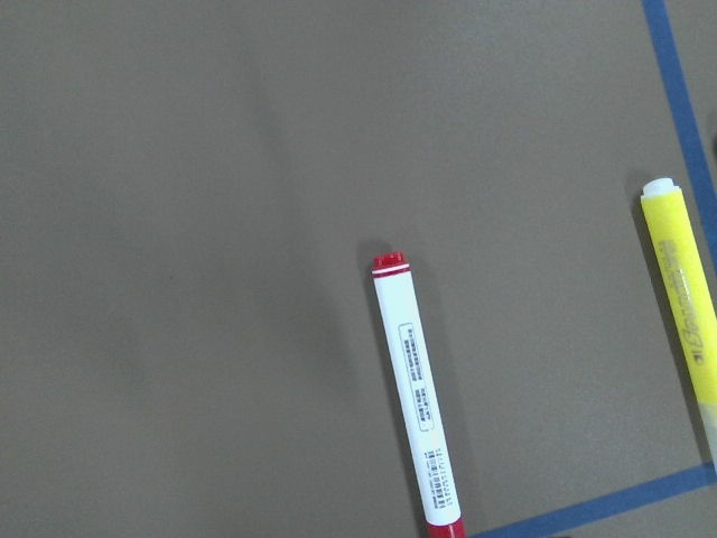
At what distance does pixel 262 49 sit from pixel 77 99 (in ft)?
0.26

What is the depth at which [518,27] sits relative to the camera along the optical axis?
227mm

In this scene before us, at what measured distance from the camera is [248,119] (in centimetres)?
22.1

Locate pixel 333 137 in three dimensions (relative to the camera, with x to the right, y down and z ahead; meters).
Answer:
(-0.011, -0.057, 0.223)

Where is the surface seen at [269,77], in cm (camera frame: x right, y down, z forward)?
(-3.8, -8.2, 22.1)

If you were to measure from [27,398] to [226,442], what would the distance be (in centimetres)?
8.5

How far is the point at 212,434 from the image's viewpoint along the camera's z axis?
0.22 metres

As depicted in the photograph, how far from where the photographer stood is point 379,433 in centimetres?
22.6

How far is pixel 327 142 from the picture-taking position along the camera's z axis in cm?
22.3

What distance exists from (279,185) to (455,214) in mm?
77

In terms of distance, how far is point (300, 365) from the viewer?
0.22 m

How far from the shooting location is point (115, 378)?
8.66 inches

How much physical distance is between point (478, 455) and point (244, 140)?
0.17m

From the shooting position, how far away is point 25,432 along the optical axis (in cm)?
21.8

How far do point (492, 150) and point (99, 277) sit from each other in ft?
0.58

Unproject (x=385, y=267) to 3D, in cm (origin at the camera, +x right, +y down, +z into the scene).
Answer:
(1.1, -0.2, 21.2)

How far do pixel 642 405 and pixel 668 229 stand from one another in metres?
0.08

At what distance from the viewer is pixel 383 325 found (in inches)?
8.87
